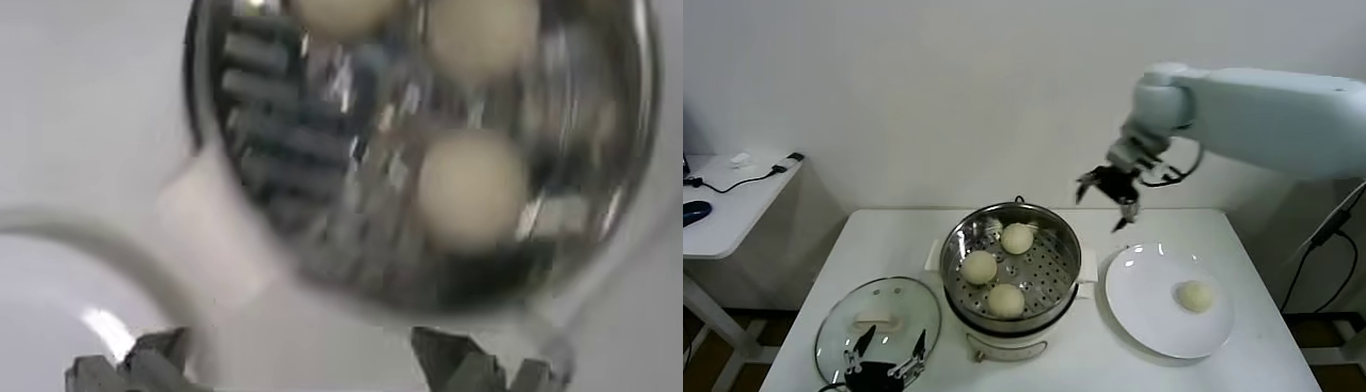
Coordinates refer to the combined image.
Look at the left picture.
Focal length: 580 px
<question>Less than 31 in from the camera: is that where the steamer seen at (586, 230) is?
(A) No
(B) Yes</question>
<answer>B</answer>
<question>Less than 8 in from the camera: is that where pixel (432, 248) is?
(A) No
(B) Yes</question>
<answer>A</answer>
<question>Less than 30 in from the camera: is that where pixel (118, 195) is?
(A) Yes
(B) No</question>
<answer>A</answer>
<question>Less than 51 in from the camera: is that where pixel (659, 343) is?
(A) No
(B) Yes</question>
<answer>B</answer>
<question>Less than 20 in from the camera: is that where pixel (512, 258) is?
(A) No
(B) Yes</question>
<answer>B</answer>
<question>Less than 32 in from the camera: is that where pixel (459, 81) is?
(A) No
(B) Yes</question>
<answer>B</answer>
